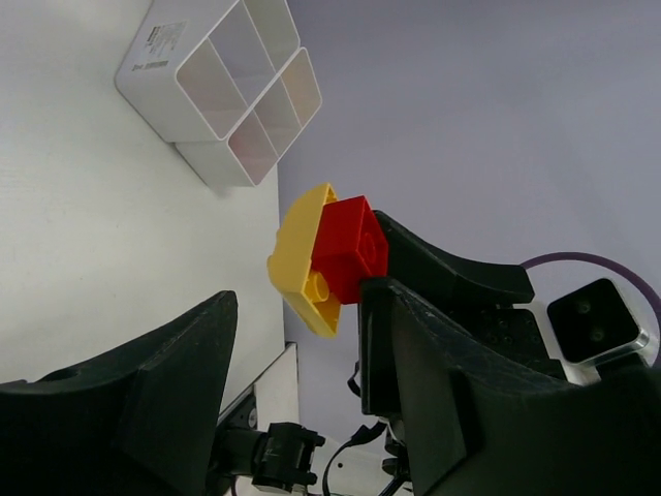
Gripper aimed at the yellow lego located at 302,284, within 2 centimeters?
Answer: yep
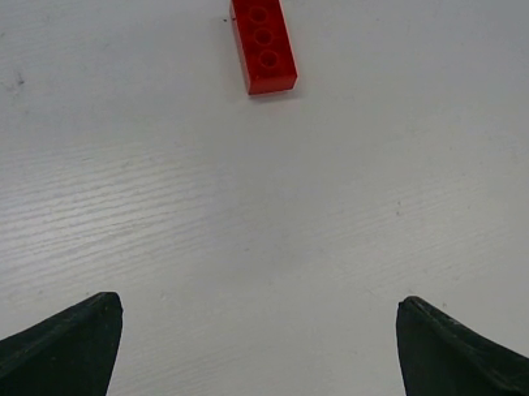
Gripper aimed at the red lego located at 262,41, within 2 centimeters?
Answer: nope
